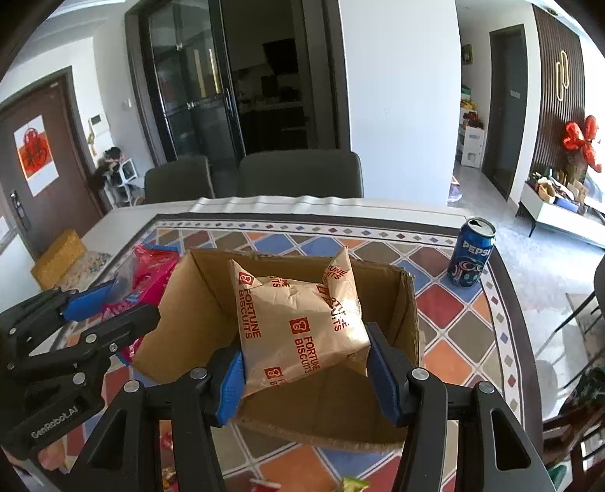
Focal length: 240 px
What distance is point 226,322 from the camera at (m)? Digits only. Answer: 0.323
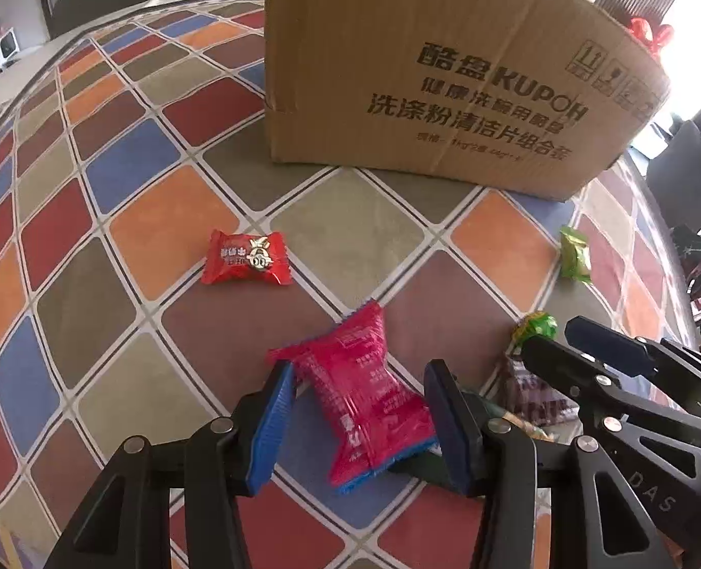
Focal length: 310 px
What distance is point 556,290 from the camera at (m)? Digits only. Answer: 0.179
